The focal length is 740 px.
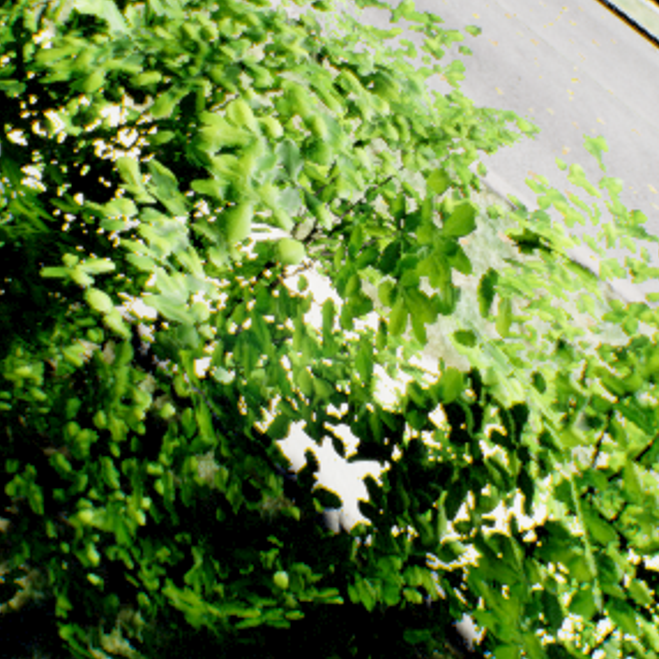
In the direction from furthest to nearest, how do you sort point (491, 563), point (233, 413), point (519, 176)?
point (519, 176), point (233, 413), point (491, 563)

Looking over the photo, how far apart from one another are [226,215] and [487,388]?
63cm

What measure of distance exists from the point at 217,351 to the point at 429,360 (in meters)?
2.44

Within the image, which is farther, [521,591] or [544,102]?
[544,102]

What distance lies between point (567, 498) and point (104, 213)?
94 centimetres

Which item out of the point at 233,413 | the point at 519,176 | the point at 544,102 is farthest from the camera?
the point at 544,102

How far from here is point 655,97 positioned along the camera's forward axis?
9626 millimetres

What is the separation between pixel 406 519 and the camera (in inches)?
69.9

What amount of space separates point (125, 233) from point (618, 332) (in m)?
3.63

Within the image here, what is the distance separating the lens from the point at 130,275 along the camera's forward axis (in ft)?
8.70

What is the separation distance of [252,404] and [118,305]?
155 cm

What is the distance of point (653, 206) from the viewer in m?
6.94

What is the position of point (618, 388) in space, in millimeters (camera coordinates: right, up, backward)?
(465, -87, -1201)

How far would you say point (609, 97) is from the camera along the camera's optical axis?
27.9ft

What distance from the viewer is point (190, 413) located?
1604 millimetres

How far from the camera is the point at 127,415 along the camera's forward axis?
170cm

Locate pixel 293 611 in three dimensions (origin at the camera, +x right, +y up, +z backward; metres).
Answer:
(-0.06, -0.53, -1.54)

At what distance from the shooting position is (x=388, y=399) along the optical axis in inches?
135

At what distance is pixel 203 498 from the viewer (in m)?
2.74

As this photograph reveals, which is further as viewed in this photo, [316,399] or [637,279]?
[637,279]

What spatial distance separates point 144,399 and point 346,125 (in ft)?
3.31

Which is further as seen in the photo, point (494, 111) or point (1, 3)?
point (494, 111)

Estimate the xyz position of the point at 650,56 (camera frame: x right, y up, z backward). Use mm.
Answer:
(5243, 4436, -11235)
